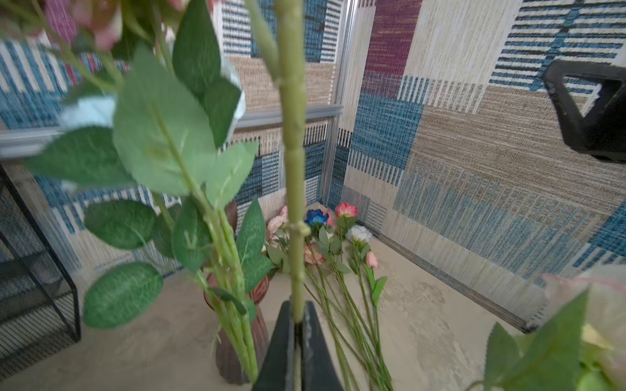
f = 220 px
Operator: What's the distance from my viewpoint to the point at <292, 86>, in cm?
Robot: 4.6 centimetres
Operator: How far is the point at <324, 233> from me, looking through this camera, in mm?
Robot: 638 millimetres
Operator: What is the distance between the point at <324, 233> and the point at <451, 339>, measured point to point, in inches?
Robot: 14.9 inches
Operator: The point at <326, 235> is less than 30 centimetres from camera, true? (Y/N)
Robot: N
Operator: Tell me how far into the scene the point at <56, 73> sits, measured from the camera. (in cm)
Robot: 34.0 centimetres
